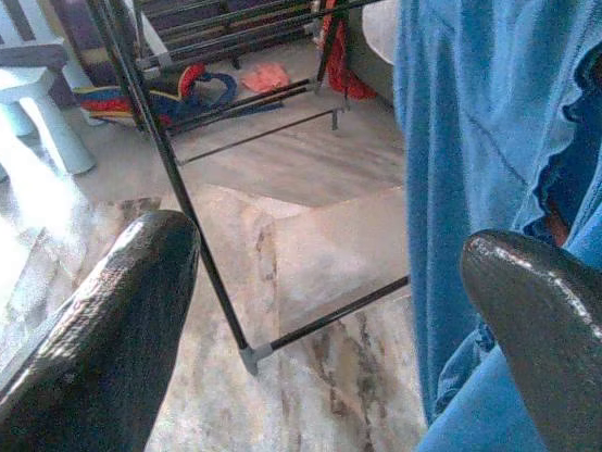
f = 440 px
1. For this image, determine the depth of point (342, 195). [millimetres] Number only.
1105
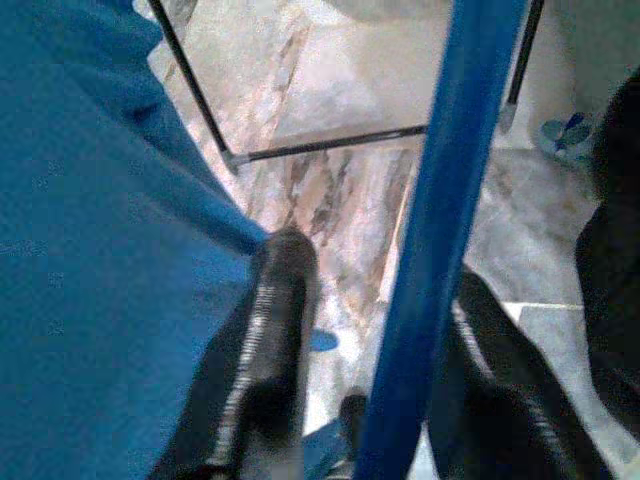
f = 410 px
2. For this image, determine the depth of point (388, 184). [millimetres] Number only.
791
